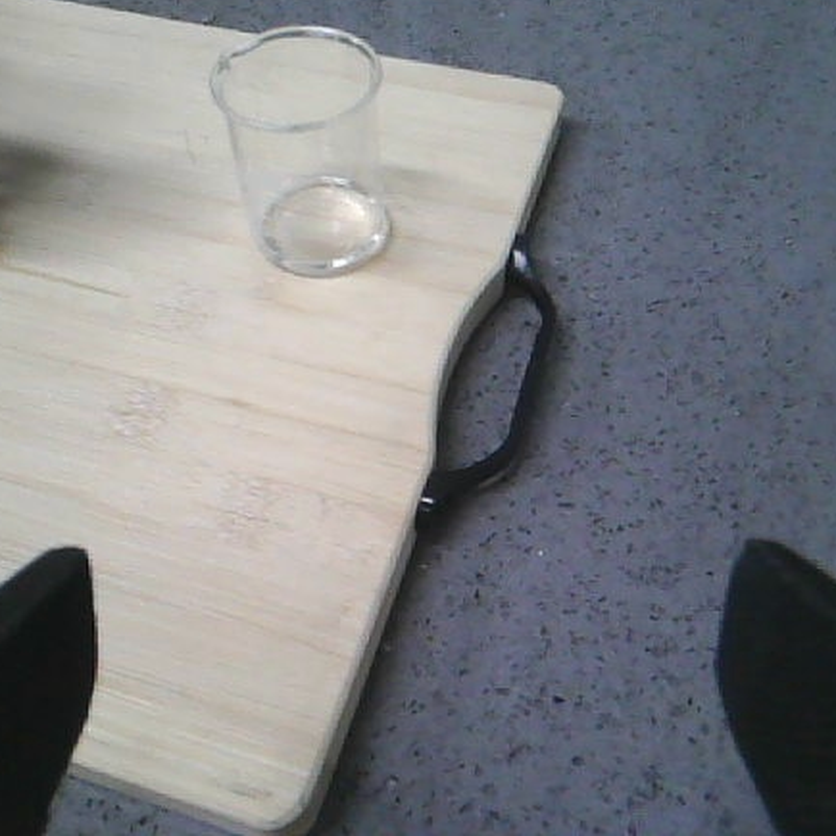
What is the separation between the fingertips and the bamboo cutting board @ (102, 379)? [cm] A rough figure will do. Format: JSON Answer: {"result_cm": 18}
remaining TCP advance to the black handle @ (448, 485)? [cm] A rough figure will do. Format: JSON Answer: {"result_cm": 13}
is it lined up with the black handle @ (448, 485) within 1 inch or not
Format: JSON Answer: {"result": false}
